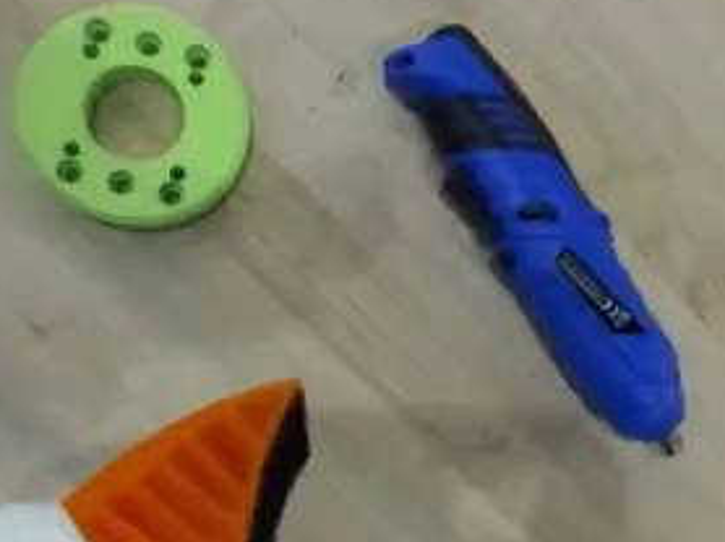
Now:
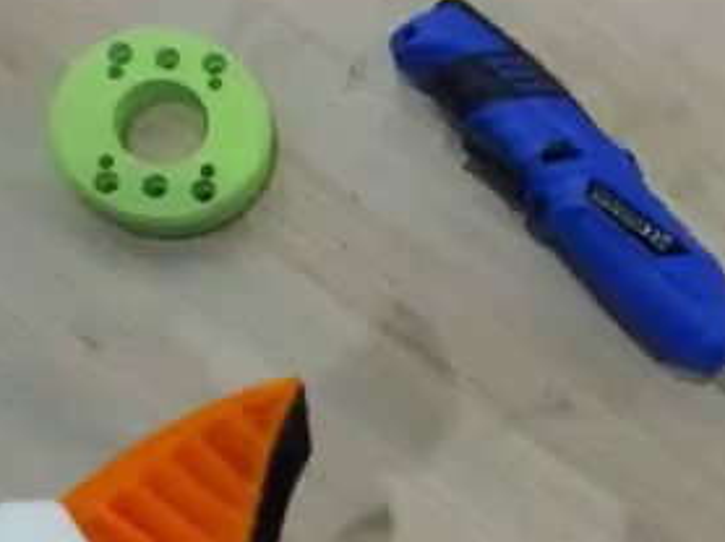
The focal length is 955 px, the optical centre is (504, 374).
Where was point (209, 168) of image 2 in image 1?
[180, 170]
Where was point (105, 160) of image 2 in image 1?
[71, 147]
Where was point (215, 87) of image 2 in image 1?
[195, 82]
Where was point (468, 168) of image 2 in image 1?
[441, 195]
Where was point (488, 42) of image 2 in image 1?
[486, 84]
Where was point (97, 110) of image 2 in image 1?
[67, 90]
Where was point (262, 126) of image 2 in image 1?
[239, 130]
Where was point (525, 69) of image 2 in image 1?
[517, 118]
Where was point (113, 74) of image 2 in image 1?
[88, 52]
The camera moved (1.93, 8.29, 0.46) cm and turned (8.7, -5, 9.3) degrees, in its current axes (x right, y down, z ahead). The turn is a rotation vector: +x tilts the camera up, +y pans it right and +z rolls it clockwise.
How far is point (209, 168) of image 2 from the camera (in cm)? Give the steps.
In image 1: (180, 170)
Lens distortion: small
With the camera's turn undone = (180, 170) rotated by (-8.7, 5, -9.3) degrees = (259, 366)
Parallax in y = 366 − 168 = 198 px
Pixels from centre = 366 − 374 = -8 px
Depth = (focal length × move down − pixels from centre × move ahead) ÷ parallax = (955 × 8.29 − (-8) × 0.46) ÷ 198 = (7916.95 − (-3.68)) ÷ 198 = 7920.63 ÷ 198 = 40.0 cm
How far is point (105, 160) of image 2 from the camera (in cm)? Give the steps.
In image 1: (71, 147)
Lens distortion: small
With the camera's turn undone = (71, 147) rotated by (-8.7, 5, -9.3) degrees = (157, 363)
Parallax in y = 363 − 160 = 203 px
Pixels from centre = 363 − 374 = -11 px
Depth = (focal length × move down − pixels from centre × move ahead) ÷ parallax = (955 × 8.29 − (-11) × 0.46) ÷ 203 = (7916.95 − (-5.06)) ÷ 203 = 7922.01 ÷ 203 = 39.0 cm
